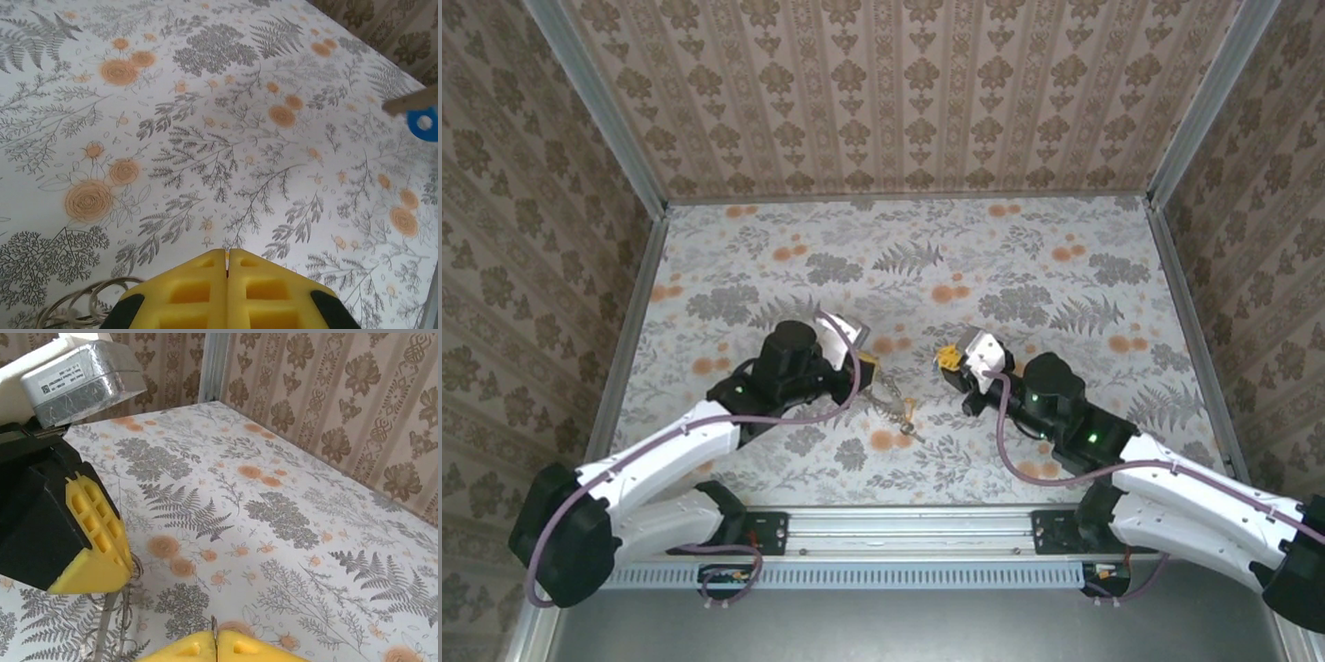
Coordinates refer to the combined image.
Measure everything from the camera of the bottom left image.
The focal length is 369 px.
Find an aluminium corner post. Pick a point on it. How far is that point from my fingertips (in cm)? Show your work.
Where the fingertips would meet: pixel (215, 649), depth ≈ 9.3 cm
Aluminium corner post: pixel (217, 339), depth ≈ 84.1 cm
Forward = object depth - fingertip depth = 84.1 - 9.3 = 74.8 cm
Right of the fingertips ≈ 1.5 cm
Down from the fingertips ≈ -42.3 cm
Straight-line distance = √(forward² + right² + down²) = √(74.8² + 1.5² + (-42.3)²) = 85.9 cm
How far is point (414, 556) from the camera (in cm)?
50.4
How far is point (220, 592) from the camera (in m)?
0.408
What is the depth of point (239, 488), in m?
0.581
